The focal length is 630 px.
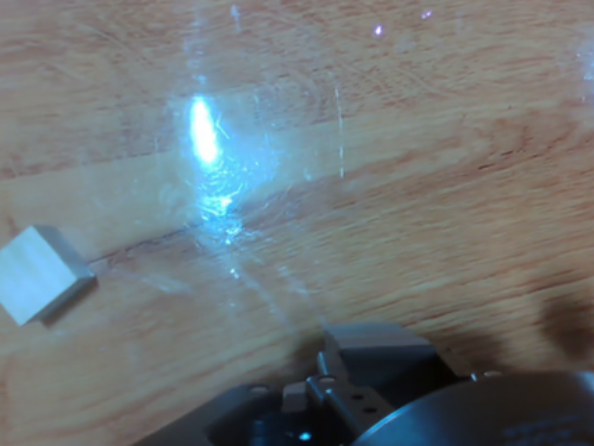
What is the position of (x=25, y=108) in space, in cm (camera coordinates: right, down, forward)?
(-12.4, -5.3, 28.8)

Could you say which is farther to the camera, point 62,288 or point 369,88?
point 369,88

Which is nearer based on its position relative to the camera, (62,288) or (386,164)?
(62,288)

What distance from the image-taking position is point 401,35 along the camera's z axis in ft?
0.979

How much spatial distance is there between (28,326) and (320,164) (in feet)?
0.501

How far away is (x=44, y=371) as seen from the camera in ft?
0.935

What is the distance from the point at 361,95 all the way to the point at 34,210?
0.160 metres

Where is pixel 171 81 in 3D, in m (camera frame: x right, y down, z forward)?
(-0.058, -0.066, 0.292)

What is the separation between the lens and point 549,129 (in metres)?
0.301

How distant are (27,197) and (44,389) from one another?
0.286 feet

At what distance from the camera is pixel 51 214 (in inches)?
11.31

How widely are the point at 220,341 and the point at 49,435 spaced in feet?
0.285

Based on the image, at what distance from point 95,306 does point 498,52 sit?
22.2 cm

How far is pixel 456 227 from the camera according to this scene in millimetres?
297

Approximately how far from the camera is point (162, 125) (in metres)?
0.291

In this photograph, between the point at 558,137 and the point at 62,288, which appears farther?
the point at 558,137

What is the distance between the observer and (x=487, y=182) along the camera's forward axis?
0.299 meters

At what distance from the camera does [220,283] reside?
0.953ft

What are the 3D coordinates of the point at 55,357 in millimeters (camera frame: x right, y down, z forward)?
(-110, 61, 286)

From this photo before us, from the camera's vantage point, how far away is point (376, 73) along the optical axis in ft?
0.975

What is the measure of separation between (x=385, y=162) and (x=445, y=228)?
0.136 ft
